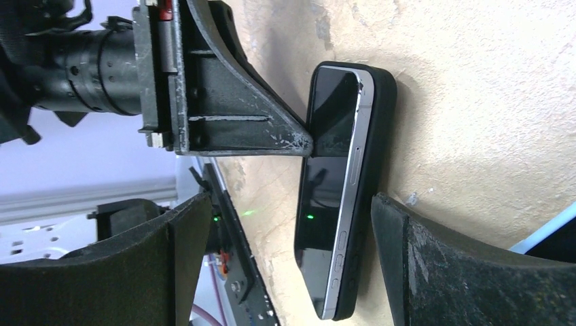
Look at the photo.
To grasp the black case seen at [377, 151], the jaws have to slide right.
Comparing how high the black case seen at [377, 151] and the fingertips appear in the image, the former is higher.
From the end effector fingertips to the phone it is 6.1cm.
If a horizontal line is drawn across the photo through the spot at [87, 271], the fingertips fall above it.
